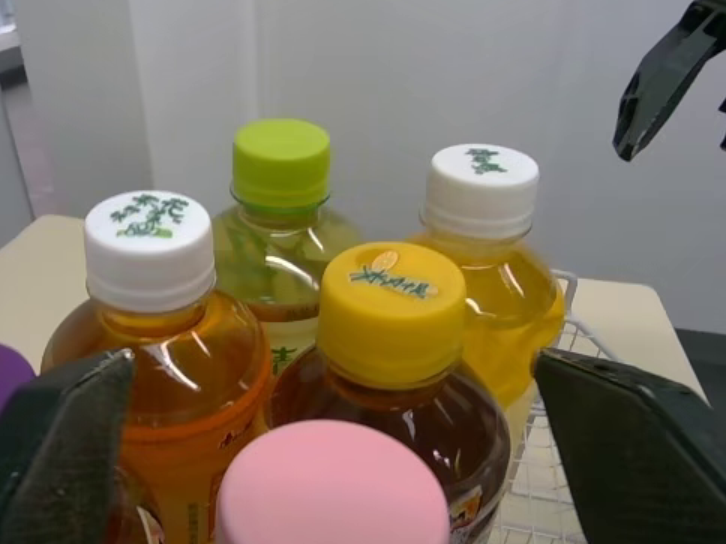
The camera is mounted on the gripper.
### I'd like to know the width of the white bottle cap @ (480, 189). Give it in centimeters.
2.8 cm

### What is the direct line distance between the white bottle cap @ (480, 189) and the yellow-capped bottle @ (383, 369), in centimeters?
6.2 cm

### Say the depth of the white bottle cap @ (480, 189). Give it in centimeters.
14.9 cm

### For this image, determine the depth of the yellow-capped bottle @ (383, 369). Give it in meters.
0.116 m

